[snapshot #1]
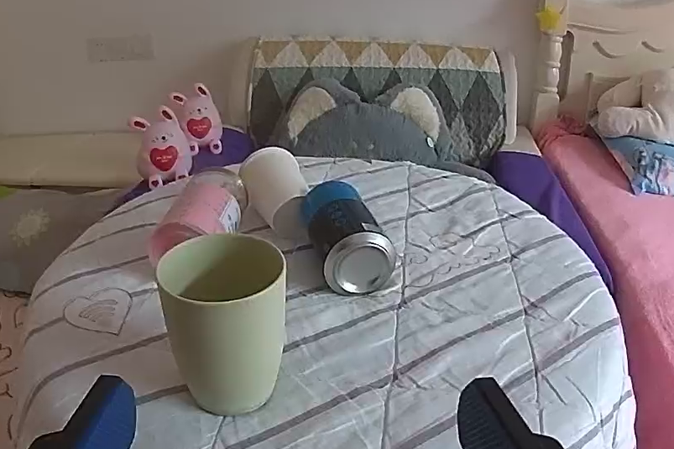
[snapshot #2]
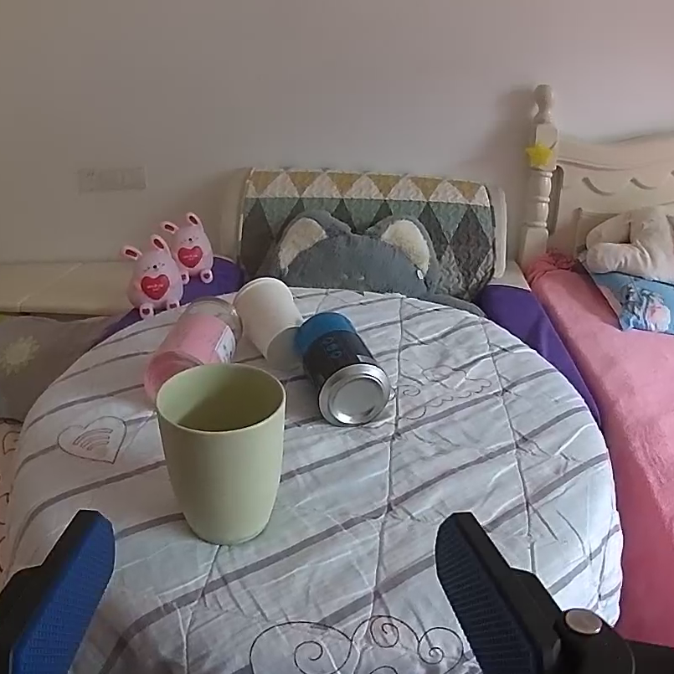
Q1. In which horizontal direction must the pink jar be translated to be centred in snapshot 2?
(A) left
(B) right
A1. (B)

